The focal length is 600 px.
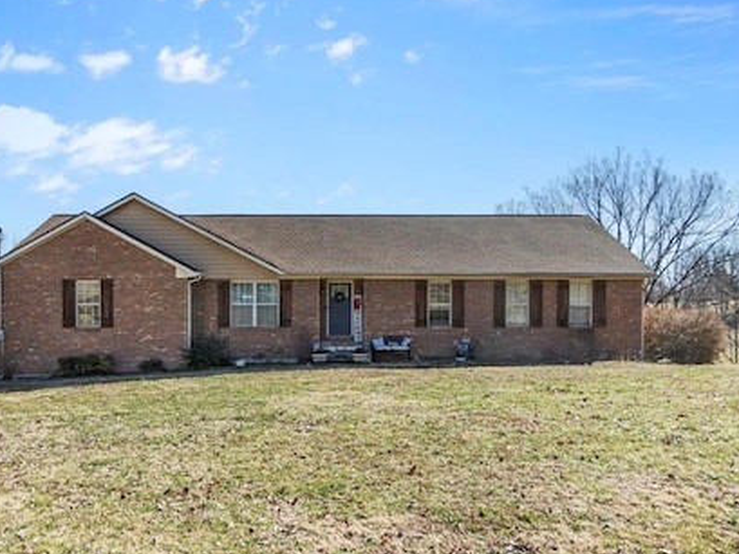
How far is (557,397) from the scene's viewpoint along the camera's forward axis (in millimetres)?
11725

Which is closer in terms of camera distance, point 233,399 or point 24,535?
point 24,535

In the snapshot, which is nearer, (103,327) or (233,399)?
(233,399)

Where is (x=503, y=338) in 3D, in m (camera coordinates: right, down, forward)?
(4.22, 1.99, 19.32)

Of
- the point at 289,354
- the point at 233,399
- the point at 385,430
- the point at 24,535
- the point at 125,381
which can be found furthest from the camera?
the point at 289,354

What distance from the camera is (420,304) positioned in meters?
19.2

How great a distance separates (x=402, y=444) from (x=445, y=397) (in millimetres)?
3801

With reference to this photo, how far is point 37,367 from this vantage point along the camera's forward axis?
16739 millimetres

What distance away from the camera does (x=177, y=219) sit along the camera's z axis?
60.2 feet

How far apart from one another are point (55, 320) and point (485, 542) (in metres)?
15.6

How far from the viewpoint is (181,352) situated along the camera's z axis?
17.2 m

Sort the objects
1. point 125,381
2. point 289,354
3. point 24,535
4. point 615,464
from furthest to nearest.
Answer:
point 289,354 → point 125,381 → point 615,464 → point 24,535

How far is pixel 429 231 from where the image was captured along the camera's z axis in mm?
22023

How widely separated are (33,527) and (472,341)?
15.4 meters

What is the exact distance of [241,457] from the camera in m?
7.50

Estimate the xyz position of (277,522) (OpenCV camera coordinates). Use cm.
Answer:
(-84, 223, 530)

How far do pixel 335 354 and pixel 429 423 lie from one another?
914cm

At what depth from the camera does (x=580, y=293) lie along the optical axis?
19.8 metres

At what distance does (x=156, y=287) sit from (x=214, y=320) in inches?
81.0

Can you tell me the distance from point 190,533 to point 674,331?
19.7 metres

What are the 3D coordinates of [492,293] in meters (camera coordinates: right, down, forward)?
(3.89, 0.56, 19.44)

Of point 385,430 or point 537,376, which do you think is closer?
point 385,430

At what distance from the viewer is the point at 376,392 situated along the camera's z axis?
12506 mm
